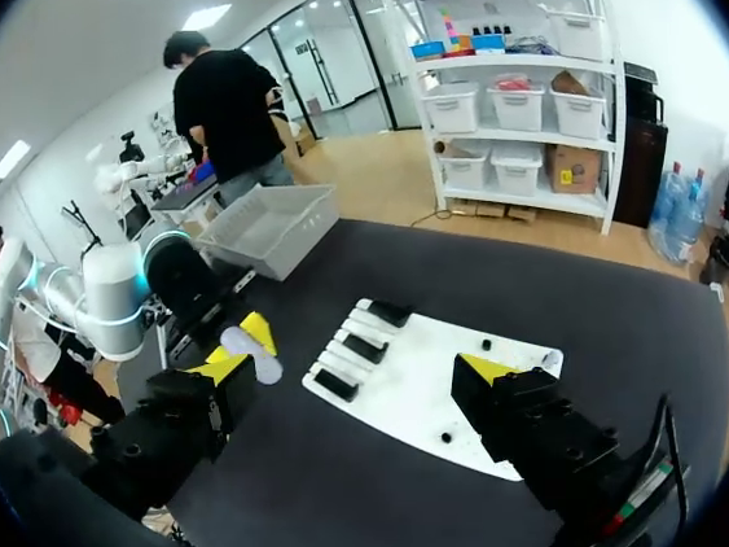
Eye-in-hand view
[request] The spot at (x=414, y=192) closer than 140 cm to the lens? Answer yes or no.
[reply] no
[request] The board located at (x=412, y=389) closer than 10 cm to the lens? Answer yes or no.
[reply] no
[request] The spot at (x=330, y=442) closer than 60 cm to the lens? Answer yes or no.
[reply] yes
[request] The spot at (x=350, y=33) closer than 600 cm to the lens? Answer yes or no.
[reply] yes
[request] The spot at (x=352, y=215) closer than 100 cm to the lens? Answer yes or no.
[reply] no
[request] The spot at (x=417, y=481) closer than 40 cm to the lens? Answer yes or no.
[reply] yes
